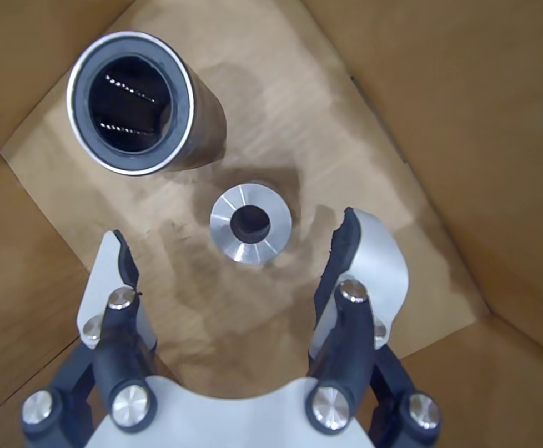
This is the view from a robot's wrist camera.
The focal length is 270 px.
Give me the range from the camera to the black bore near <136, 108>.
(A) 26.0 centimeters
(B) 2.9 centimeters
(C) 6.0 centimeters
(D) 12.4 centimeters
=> (D)
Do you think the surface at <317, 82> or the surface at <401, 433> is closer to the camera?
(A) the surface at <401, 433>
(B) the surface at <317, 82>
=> (A)
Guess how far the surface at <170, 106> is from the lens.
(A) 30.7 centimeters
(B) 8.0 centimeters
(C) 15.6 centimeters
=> (C)
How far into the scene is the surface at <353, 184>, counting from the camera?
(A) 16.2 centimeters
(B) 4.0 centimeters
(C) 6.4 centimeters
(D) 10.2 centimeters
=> (A)
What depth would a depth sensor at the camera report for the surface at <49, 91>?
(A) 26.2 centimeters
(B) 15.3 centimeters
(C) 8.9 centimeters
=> (B)
